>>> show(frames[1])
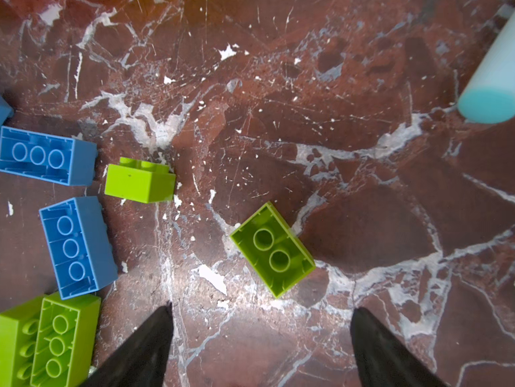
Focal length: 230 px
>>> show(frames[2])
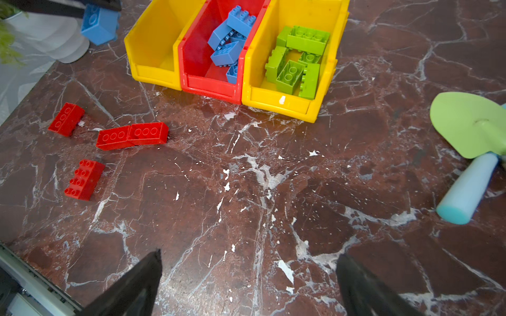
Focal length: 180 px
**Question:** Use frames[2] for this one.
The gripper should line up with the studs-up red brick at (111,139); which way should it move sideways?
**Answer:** left

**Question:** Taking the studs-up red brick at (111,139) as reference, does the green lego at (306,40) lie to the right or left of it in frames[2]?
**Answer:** right

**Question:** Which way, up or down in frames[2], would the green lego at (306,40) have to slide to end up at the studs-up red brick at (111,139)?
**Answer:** down

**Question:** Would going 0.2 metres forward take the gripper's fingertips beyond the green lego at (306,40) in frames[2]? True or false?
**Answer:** False

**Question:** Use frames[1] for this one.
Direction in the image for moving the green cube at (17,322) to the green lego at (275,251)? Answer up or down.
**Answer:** up

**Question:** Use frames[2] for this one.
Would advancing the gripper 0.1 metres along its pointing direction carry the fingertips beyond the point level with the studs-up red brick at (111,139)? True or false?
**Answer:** False

